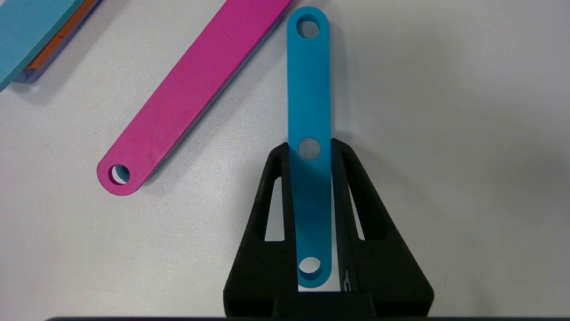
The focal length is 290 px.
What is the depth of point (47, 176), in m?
0.139
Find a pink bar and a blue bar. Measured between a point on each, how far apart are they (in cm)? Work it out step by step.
Pink bar: at (195, 93), depth ~ 12.1 cm
Blue bar: at (309, 111), depth ~ 12.5 cm
Gap across the image ~ 4.8 cm
Depth gap = 12.5 - 12.1 = 0.4 cm
Distance = sqrt(gap across the image**2 + depth gap**2) = sqrt(4.8**2 + 0.4**2) = 4.8 cm
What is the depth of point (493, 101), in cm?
13.5
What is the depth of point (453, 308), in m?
0.147
